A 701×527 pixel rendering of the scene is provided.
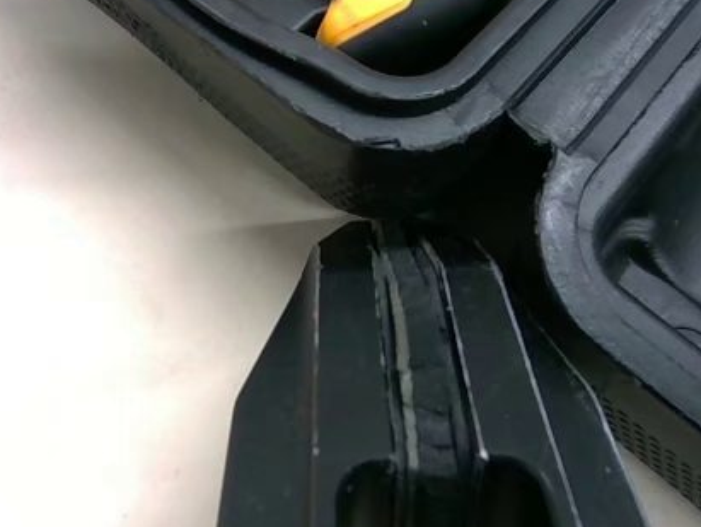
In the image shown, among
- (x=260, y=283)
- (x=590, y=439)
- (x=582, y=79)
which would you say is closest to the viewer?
(x=590, y=439)

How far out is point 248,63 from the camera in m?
0.07

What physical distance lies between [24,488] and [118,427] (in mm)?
14

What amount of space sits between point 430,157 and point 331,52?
1.6cm

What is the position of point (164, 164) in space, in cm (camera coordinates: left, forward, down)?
(3.0, 11.1, -1.6)

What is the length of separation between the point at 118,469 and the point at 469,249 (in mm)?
57

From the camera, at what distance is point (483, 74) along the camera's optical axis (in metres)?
0.08

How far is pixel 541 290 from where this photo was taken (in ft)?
0.23

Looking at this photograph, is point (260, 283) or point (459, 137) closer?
point (459, 137)

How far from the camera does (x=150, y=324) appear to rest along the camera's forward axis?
0.10 metres

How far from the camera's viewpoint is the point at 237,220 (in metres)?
0.11

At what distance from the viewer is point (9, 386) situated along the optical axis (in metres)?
0.10

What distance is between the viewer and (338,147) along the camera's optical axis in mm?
72

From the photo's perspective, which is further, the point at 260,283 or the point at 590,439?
the point at 260,283

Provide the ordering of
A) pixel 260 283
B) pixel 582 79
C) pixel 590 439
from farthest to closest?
pixel 260 283
pixel 582 79
pixel 590 439

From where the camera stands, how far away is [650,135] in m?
0.07

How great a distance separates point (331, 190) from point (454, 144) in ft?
0.06

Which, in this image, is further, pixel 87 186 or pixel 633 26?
pixel 87 186

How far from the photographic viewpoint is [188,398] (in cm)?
9.7

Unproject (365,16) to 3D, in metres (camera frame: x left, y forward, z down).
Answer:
(-0.002, 0.081, -0.031)

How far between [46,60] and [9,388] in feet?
0.19

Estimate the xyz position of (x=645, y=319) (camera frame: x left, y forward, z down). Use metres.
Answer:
(-0.029, 0.066, 0.006)
